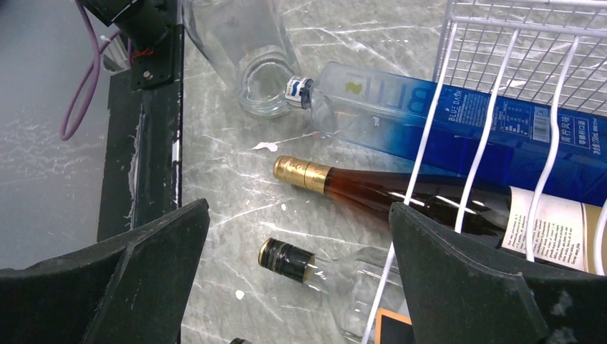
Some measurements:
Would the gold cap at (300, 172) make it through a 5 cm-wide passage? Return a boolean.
True
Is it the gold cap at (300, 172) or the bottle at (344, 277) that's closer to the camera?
The bottle
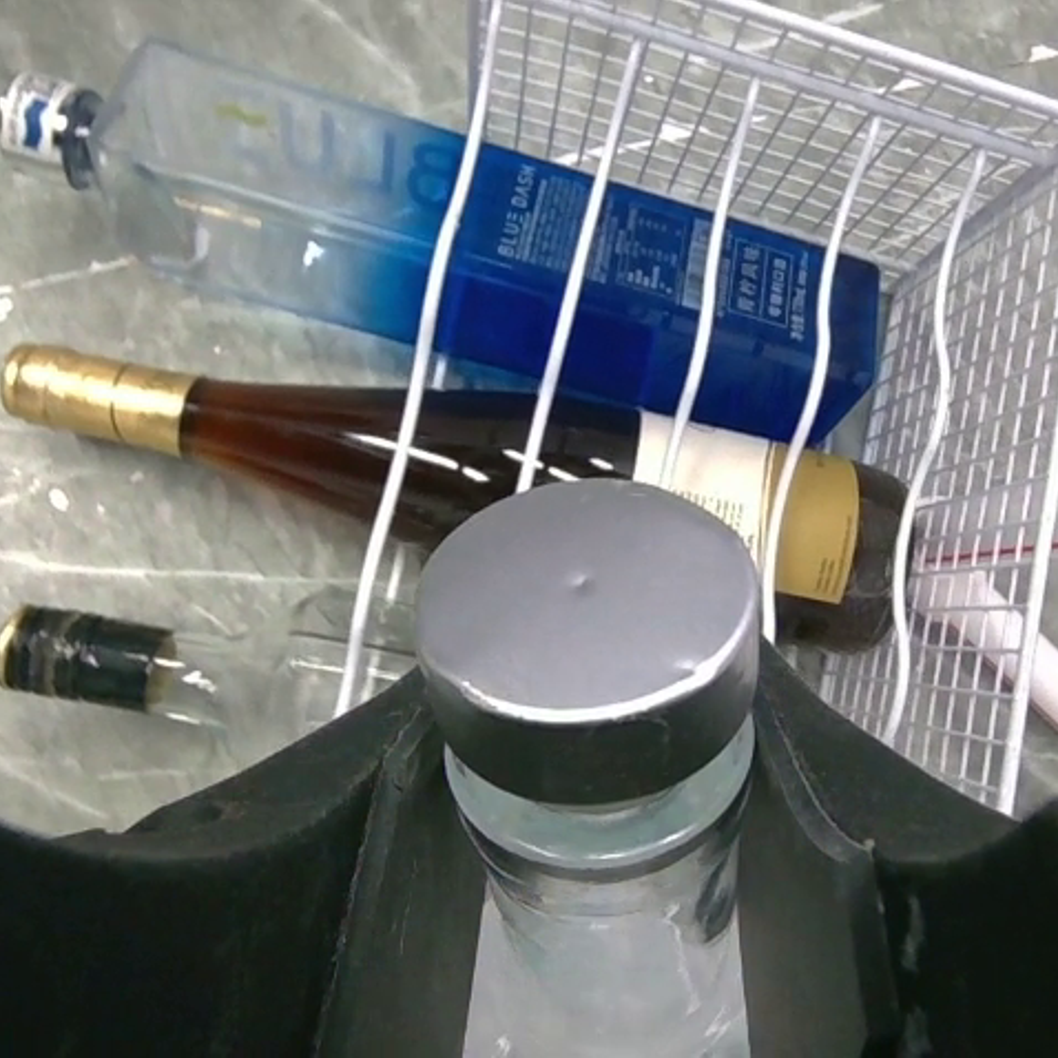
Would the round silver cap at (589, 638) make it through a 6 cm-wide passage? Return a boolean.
True
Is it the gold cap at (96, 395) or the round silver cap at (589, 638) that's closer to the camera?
The round silver cap
